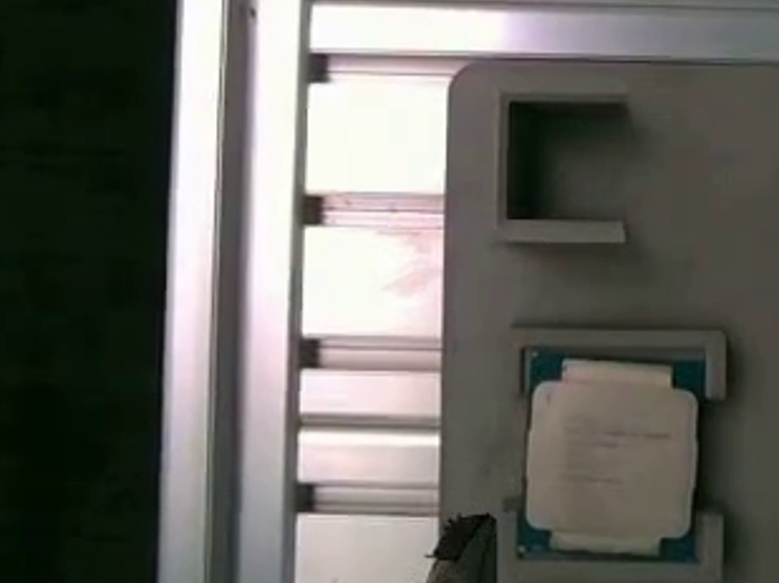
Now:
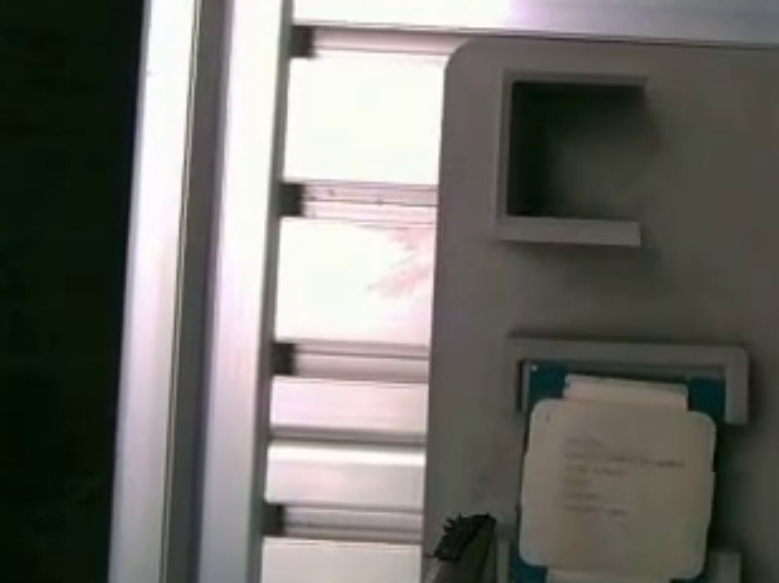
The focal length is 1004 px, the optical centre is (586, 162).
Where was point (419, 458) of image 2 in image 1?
[435, 439]
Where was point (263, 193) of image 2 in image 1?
[287, 205]
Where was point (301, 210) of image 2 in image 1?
[322, 220]
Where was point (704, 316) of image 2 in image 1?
[686, 305]
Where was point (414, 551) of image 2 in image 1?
[432, 523]
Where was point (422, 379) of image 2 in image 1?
[435, 368]
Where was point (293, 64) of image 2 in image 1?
[311, 88]
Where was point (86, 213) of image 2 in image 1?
[98, 226]
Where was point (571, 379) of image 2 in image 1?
[568, 363]
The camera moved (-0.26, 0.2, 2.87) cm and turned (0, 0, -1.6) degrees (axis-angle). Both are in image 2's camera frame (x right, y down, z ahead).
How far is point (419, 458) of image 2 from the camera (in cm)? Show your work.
Match in image 1: (435, 439)
Lens distortion: small
Without the rotation = (435, 439) rotated by (0, 0, 1.6) degrees = (427, 435)
Disparity in y = 435 - 458 = -23 px
Pixels from centre = 435 - 162 = 273 px
Depth = (focal length × move down - pixels from centre × move ahead) / disparity = (1004 × 0.2 - 273 × 2.87) / (-23) = (200.8 - 783.51) / (-23) = -582.71 / (-23) = 25.3 cm
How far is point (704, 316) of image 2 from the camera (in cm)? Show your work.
Match in image 1: (686, 305)
Lens distortion: small
Without the rotation = (686, 305) rotated by (0, 0, 1.6) degrees = (682, 308)
Disparity in x = 682 - 704 = -22 px
Pixels from centre = 682 - 586 = 96 px
Depth = (focal length × move right - pixels from centre × move ahead) / disparity = (1004 × (-0.26) - 96 × 2.87) / (-22) = (-261.04 - 275.52) / (-22) = -536.56 / (-22) = 24.4 cm
